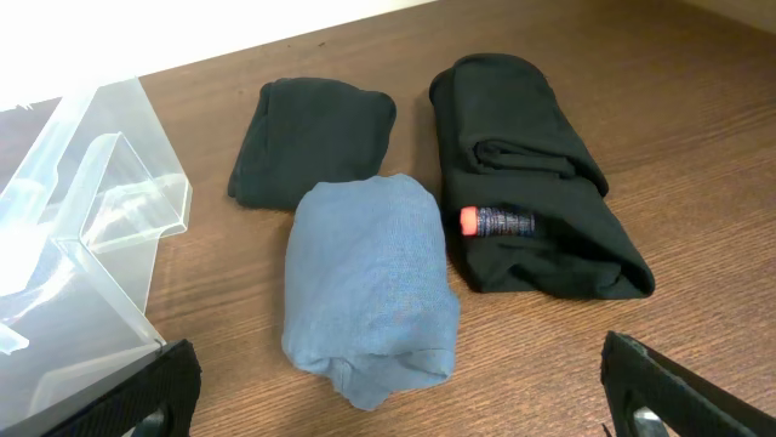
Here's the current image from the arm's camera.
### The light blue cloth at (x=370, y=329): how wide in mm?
Approx. 88 millimeters.

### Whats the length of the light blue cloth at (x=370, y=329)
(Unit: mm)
Approx. 125 millimeters.

